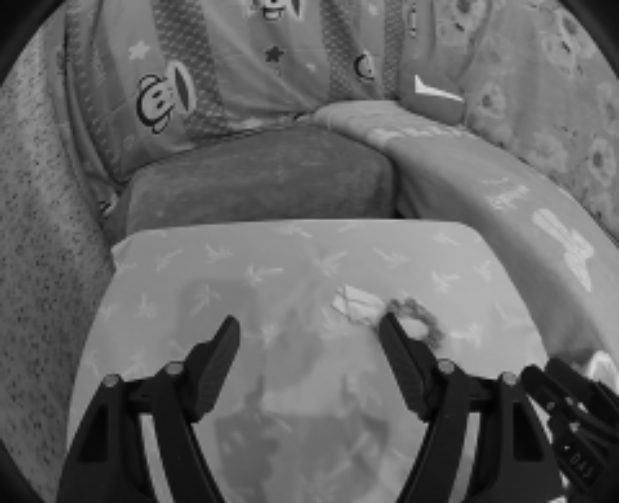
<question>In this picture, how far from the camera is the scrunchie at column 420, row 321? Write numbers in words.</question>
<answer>twenty-four centimetres</answer>
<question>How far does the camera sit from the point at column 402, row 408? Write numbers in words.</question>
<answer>nineteen centimetres</answer>
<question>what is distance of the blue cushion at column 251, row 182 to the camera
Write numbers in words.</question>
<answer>forty-nine centimetres</answer>
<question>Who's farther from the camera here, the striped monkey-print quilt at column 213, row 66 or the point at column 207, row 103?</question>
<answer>the point at column 207, row 103</answer>
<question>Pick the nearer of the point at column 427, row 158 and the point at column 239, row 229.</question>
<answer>the point at column 239, row 229</answer>
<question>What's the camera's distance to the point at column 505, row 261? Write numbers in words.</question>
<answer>thirty-seven centimetres</answer>
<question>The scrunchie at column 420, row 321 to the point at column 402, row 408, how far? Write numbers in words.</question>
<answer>ten centimetres</answer>
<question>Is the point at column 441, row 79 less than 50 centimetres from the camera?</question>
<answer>nope</answer>
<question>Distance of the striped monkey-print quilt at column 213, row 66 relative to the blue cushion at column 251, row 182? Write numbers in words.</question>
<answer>forty-two centimetres</answer>
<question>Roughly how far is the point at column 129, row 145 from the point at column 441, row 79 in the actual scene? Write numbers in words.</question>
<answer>one hundred twenty-nine centimetres</answer>
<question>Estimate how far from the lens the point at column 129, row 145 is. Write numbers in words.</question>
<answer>forty-nine centimetres</answer>
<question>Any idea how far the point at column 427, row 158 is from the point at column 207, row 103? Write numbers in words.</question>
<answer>sixty-four centimetres</answer>
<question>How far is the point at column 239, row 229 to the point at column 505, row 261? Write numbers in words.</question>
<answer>fifty-one centimetres</answer>
